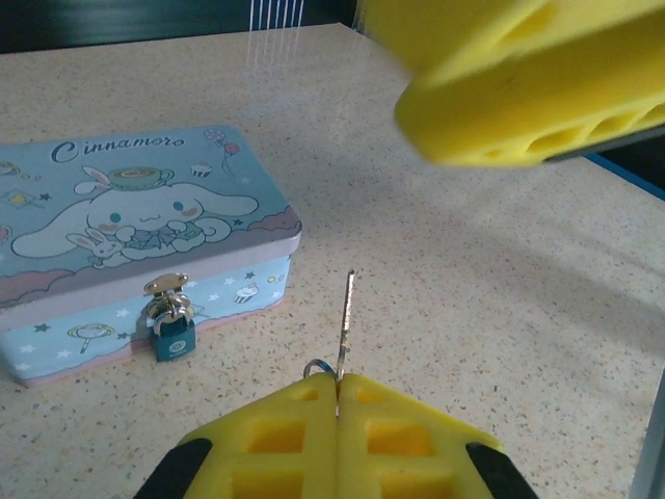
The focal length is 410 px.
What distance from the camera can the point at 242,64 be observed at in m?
0.577

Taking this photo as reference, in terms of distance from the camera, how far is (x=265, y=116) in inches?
19.23

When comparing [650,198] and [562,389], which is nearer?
[562,389]

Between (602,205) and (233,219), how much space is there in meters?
0.497

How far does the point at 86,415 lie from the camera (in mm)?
221

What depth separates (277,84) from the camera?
0.557 m

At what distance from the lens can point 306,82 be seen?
22.79 inches

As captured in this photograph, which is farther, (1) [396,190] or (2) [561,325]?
(1) [396,190]

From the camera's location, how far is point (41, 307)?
0.606 feet

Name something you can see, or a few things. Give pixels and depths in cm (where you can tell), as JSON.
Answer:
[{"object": "key", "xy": [347, 312]}, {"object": "tin", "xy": [135, 250], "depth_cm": 21.4}]

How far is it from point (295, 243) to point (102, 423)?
14.7cm

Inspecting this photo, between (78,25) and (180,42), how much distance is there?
12.9cm

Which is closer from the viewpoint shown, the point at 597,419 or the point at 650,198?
the point at 597,419

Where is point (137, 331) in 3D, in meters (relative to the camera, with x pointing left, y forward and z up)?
(0.114, 0.235, -0.048)

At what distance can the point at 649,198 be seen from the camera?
1.860 feet

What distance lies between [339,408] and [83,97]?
1.601 ft

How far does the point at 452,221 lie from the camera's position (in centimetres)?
42.3

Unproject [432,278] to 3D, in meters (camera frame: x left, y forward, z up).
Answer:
(-0.088, 0.357, -0.026)
